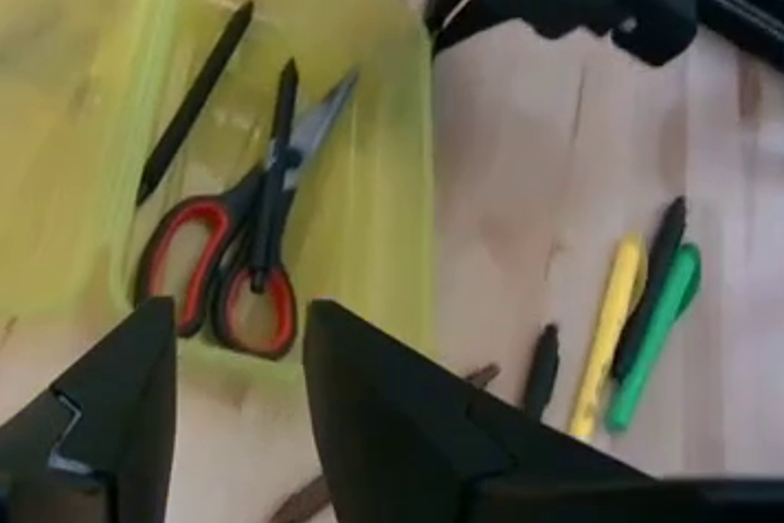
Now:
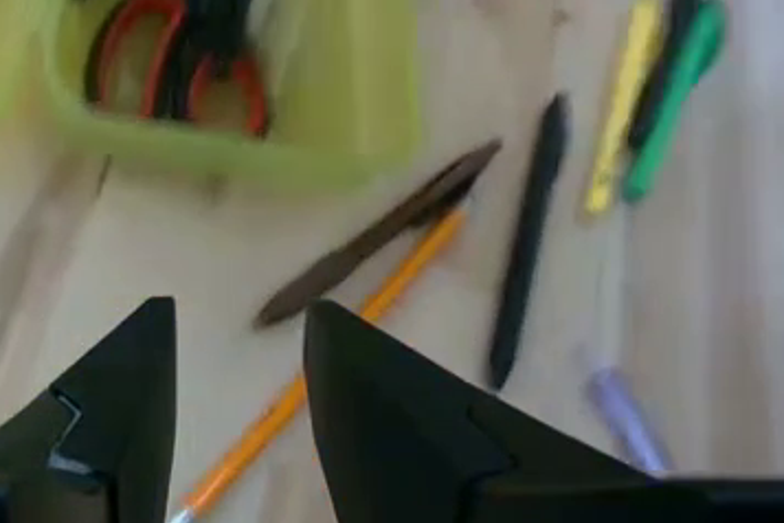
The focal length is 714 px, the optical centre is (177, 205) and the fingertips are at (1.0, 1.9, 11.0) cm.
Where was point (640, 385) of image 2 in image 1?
out of view
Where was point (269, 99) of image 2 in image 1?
[296, 316]
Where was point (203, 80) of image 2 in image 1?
[239, 291]
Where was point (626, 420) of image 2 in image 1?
out of view
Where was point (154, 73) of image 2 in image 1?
[196, 281]
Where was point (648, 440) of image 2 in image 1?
out of view
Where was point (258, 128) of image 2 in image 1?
[283, 343]
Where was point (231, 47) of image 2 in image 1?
[266, 262]
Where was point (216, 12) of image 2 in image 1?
[256, 226]
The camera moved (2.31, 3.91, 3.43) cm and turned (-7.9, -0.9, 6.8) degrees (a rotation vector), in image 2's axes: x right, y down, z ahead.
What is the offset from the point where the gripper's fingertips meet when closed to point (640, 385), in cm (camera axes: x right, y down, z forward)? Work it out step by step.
In image 1: out of view, so can't triangulate
Depth by eye ≈ 29.1 cm
Right of the camera ≈ 19.1 cm
Down from the camera ≈ 7.4 cm
Offset = (right, down, depth) − fingertips = (19.1, 7.4, 29.1) − (1.0, 1.9, 11.0) = (18.1, 5.5, 18.1) cm
Between the fingers? no
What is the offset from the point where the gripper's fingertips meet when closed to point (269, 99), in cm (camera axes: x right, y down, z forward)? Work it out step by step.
In image 1: (296, 316)
Lens distortion: small
With the camera's turn undone = (296, 316) rotated by (7.9, 0.9, -6.8) degrees = (313, 202)
Parallax in y = 202 − 99 = 103 px
Pixels from centre = 202 − 205 = -3 px
Depth = (focal length × move down − pixels from centre × move ahead) ÷ parallax = (714 × 3.91 − (-3) × 3.43) ÷ 103 = (2791.74 − (-10.29)) ÷ 103 = 2802.03 ÷ 103 = 27.2 cm
Right of the camera = (x − centre x) × depth ÷ focal length = (269 − 177) × 27.2 ÷ 714 = 3.5 cm
Down from the camera = (y − centre y) × depth ÷ focal length = (99 − 205) × 27.2 ÷ 714 = -4.0 cm
Offset = (right, down, depth) − fingertips = (3.5, -4.0, 27.2) − (1.0, 1.9, 11.0) = (2.5, -5.9, 16.2) cm
Between the fingers? no
